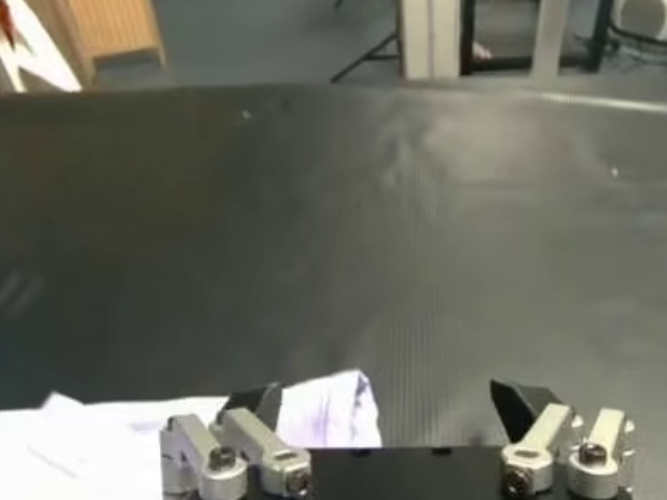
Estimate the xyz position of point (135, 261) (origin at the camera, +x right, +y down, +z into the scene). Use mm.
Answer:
(-119, 7, 345)

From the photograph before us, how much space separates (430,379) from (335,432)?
53 mm

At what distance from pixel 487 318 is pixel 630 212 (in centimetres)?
12.7

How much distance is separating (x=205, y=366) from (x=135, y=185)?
0.185 metres

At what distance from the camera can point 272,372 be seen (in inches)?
10.66

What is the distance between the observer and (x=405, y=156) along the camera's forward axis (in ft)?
1.315

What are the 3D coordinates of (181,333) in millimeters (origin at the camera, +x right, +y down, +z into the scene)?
(-79, 44, 297)

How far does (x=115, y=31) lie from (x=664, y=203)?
257.5cm

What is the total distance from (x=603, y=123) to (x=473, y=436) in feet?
0.928

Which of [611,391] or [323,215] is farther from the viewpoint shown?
[323,215]

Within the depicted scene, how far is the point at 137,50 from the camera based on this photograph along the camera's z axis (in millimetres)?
2680

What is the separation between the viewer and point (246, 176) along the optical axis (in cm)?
40.3

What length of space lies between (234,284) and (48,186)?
0.192 meters

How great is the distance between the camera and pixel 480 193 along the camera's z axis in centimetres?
36.0

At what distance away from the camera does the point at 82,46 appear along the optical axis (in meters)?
2.117

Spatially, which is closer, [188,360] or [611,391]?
[611,391]

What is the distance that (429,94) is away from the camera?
1.529 feet

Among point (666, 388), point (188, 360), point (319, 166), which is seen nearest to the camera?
point (666, 388)

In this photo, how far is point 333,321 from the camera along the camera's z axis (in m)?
0.291

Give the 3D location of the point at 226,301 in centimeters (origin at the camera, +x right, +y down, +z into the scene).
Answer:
(-5.8, 2.8, 31.1)

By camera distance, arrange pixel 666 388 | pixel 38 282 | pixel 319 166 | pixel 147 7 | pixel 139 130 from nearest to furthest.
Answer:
pixel 666 388
pixel 38 282
pixel 319 166
pixel 139 130
pixel 147 7

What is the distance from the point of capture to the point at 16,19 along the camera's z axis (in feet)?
3.689

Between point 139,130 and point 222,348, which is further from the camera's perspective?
point 139,130
